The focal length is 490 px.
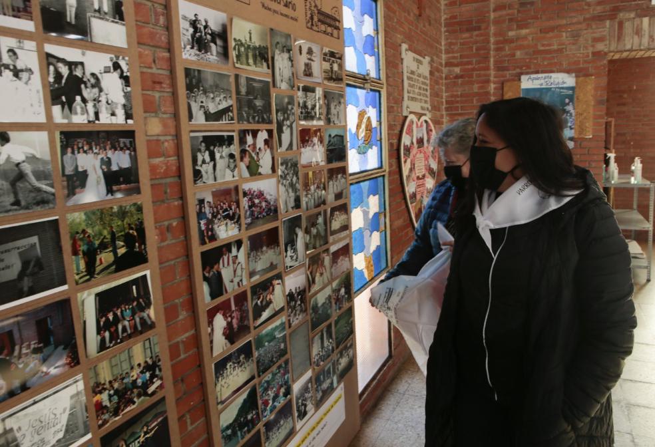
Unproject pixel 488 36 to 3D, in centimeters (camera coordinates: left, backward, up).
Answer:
(-175, -530, 205)

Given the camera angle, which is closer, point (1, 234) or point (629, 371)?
point (1, 234)

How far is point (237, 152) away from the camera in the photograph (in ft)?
5.76

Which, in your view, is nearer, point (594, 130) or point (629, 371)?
point (629, 371)

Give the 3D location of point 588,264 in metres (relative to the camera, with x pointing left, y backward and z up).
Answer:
(-0.77, -1.42, -0.12)

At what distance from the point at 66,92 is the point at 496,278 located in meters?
1.34

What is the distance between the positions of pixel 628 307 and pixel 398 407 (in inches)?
87.8

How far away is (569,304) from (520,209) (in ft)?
1.06

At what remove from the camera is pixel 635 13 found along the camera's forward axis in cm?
505

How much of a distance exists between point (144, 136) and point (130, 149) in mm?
65

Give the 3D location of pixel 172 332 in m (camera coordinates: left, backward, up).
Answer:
(0.50, -1.57, -0.35)

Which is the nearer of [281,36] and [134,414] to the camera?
[134,414]

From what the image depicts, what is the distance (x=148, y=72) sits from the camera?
1456 millimetres

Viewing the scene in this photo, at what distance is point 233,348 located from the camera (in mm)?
1789

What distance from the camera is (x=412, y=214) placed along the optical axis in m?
4.01

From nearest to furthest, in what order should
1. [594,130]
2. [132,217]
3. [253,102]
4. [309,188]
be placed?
[132,217]
[253,102]
[309,188]
[594,130]

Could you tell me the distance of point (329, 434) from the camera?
2605 millimetres

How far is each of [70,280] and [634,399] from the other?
371cm

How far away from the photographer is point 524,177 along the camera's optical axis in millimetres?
1595

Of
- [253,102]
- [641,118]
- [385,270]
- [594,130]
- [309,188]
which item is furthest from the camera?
[641,118]

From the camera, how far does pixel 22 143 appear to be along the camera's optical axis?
3.59 ft

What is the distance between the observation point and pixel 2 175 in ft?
3.47

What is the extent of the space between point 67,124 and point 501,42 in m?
5.24
